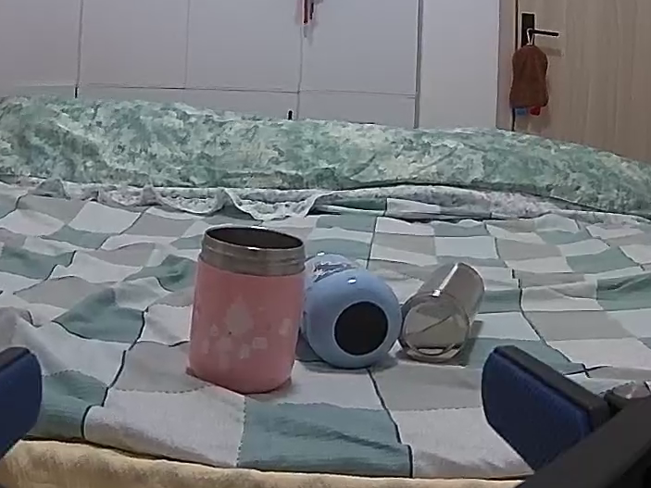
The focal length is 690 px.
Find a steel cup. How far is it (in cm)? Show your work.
Pixel: (441, 312)
Endpoints: (404, 301), (473, 319)
Apparent size = sqrt((473 - 404)^2 + (319 - 301)^2) = 71 px
True size: about 6.1 cm
Depth = focal length * true size / apparent size = 690 * 6.1 / 71 = 59.3 cm
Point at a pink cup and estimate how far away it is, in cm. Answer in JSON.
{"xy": [246, 321], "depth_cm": 47.5}
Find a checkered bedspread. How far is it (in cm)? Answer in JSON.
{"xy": [638, 306], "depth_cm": 69.5}
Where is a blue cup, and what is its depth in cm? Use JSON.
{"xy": [351, 321], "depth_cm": 53.9}
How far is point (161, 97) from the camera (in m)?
2.518
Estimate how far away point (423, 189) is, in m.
1.264
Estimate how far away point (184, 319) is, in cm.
61.8
